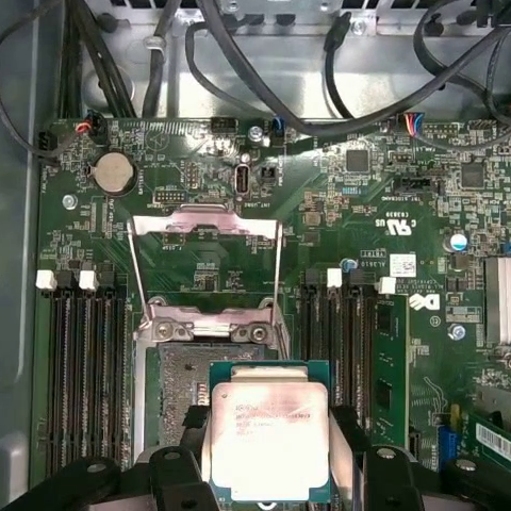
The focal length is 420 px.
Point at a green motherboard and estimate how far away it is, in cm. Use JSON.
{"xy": [382, 293], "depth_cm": 19.0}
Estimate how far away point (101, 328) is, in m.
0.208
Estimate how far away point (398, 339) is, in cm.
17.9
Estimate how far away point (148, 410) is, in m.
0.206
